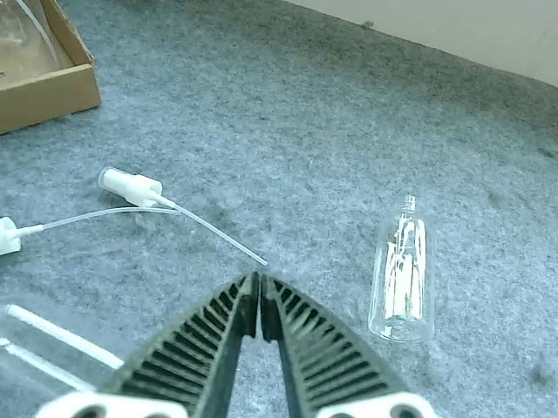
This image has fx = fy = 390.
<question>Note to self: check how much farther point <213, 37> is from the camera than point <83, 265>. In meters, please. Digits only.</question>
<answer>0.157</answer>
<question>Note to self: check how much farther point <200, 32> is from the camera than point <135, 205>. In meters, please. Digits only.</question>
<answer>0.127</answer>
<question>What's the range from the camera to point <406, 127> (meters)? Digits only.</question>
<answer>0.398</answer>
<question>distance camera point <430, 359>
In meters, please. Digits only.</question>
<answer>0.270</answer>
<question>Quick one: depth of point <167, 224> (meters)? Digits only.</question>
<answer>0.290</answer>
